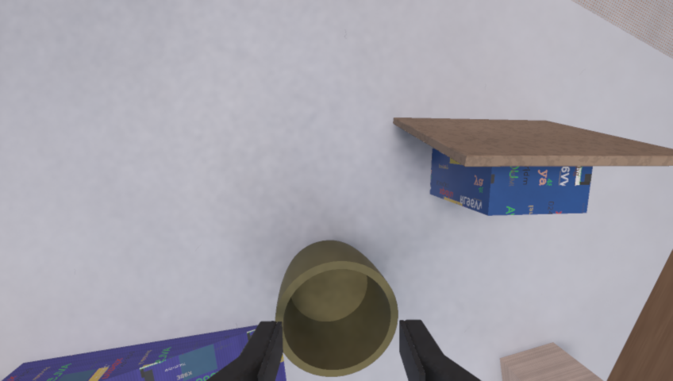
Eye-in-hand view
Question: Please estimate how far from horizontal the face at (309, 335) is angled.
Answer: 85 degrees

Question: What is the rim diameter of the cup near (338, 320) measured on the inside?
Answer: 0.06 meters

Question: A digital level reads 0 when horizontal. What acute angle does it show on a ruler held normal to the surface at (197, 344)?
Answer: 0 degrees

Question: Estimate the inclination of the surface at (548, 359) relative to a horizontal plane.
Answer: 90 degrees

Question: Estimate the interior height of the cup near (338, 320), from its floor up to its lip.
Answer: 0.04 meters

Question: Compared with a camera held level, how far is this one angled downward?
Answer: 78 degrees

